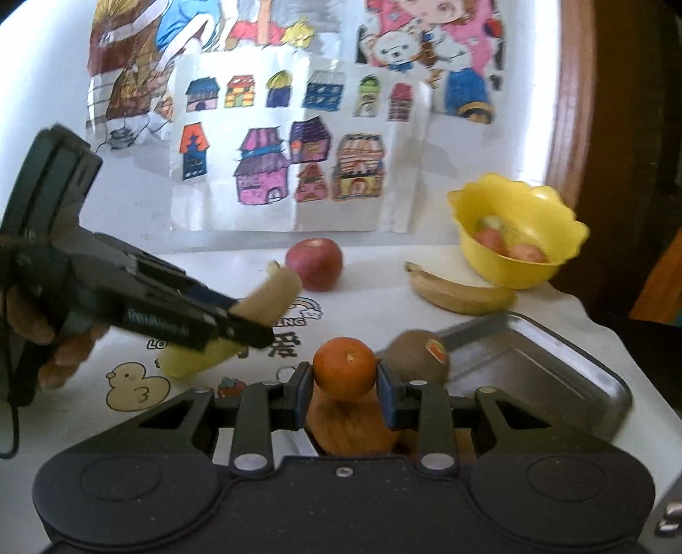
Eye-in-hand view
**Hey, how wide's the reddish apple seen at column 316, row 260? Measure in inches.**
The estimated width of the reddish apple seen at column 316, row 260 is 3 in.

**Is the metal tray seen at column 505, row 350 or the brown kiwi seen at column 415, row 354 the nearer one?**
Weighing the metal tray seen at column 505, row 350 against the brown kiwi seen at column 415, row 354 for camera distance, the nearer is the brown kiwi.

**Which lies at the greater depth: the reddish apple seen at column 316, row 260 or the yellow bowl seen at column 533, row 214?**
As for the reddish apple seen at column 316, row 260 and the yellow bowl seen at column 533, row 214, the farther away is the yellow bowl.

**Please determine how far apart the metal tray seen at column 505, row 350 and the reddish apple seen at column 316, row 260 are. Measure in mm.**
From the metal tray seen at column 505, row 350 to the reddish apple seen at column 316, row 260 it is 234 mm.

